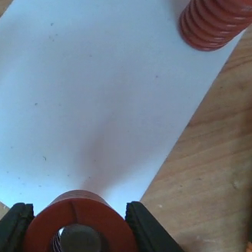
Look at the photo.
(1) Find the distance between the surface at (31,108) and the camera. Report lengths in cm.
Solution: 15.6 cm.
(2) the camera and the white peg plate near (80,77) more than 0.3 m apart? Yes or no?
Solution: No.
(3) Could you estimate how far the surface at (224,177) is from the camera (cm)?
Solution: 17.9 cm.
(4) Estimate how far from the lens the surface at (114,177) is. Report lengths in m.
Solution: 0.156 m.
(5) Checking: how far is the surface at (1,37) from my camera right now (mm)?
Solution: 158 mm.
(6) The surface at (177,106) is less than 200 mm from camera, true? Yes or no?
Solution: Yes.
